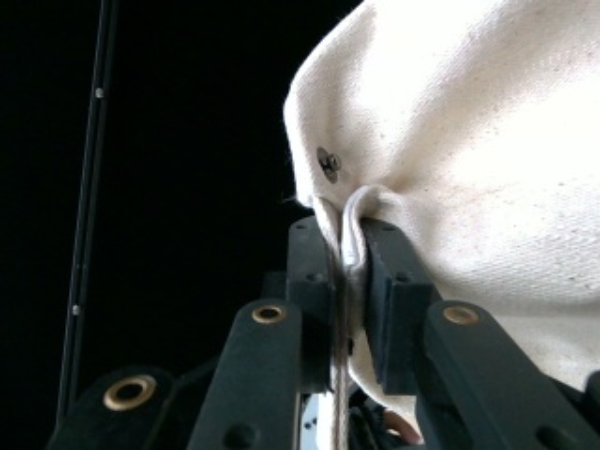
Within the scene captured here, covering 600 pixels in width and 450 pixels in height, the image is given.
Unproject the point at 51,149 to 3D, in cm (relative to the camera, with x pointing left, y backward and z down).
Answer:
(63.3, -104.5, -19.4)

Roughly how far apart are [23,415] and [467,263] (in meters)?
1.26

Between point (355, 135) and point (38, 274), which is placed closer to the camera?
point (355, 135)

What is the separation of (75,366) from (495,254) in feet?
3.88

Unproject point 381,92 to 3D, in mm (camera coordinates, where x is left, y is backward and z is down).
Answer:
(-25, -126, -41)

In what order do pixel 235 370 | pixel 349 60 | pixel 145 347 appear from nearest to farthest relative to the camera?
pixel 235 370 → pixel 349 60 → pixel 145 347

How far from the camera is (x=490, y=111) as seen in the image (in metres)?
0.14

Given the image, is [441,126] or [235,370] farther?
[441,126]

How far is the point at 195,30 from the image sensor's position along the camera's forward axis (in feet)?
3.95

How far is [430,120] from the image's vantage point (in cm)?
12.7

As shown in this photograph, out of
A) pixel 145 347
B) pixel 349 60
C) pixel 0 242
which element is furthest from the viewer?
pixel 145 347

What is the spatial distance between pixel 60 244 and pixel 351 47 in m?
1.13

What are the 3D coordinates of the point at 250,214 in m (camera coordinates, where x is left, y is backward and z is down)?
(0.153, -1.274, -0.032)

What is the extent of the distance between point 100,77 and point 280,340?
120.8 centimetres

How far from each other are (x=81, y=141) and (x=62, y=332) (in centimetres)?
50.0

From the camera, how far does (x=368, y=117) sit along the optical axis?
0.416ft

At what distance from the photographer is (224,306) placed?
124.4 centimetres

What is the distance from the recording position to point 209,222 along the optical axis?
1.22m

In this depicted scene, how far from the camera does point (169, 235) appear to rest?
1.17 metres

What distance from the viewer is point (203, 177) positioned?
1213mm

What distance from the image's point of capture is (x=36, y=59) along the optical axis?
40.53 inches

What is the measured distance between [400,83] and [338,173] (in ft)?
0.11

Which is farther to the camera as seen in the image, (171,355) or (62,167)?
(171,355)
